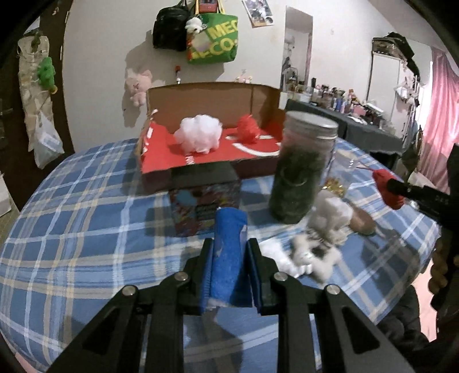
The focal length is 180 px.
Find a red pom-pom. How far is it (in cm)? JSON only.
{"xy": [249, 131], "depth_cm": 38.3}
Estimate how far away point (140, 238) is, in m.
0.178
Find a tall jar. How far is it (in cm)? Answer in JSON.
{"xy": [309, 135], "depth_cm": 14.3}
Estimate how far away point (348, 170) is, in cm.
21.8
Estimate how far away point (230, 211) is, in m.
0.134
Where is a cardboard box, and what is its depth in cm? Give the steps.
Location: (203, 188)
Edges: (170, 203), (240, 193)
Size in the image = sqrt((240 - 170)**2 + (203 - 193)**2) = 71 px
Physical size ~ 6.6 cm
Depth = focal length * physical size / size in the image = 180 * 6.6 / 71 = 16.7 cm
